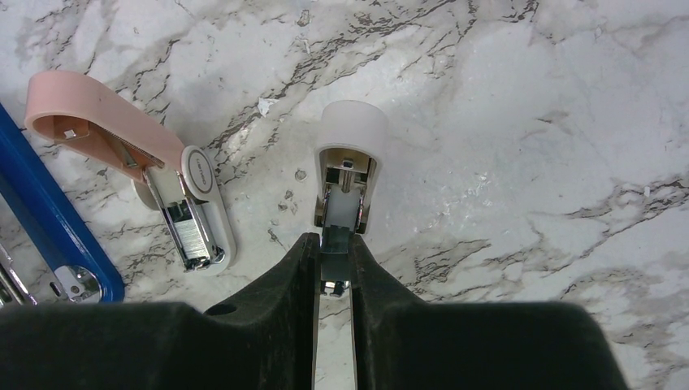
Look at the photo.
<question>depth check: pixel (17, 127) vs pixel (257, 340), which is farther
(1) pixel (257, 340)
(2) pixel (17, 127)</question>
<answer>2</answer>
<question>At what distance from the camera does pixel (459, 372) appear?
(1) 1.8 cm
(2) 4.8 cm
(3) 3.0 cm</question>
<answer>3</answer>
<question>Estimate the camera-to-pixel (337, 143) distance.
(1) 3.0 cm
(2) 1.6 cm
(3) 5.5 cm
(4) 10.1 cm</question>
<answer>4</answer>
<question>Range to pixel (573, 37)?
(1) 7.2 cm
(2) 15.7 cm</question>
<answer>2</answer>
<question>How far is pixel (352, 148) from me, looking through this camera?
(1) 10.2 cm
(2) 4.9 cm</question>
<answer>1</answer>
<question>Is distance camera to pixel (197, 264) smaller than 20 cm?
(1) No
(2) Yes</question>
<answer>2</answer>
